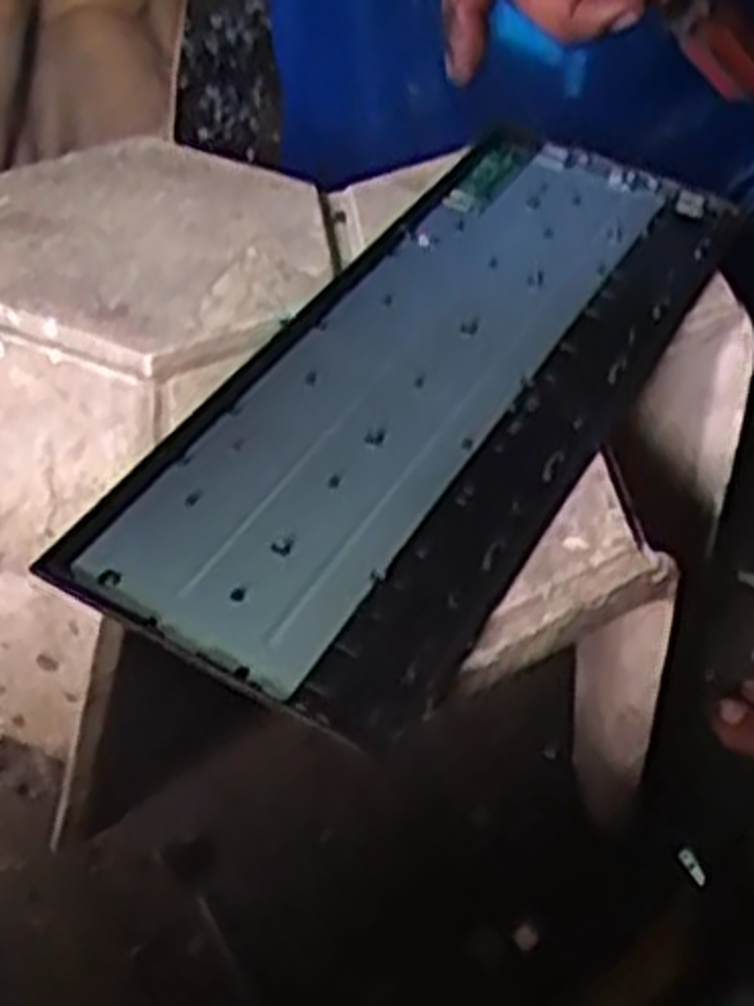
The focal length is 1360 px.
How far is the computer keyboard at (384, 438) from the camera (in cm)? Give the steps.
Opposite edges: (562, 144), (218, 680)
Physical size ~ 27.6 cm
Size in pixels = sqrt((562 - 218)**2 + (680 - 144)**2) = 637 px
Depth = focal length * physical size / size in pixels = 1360 * 27.6 / 637 = 58.9 cm
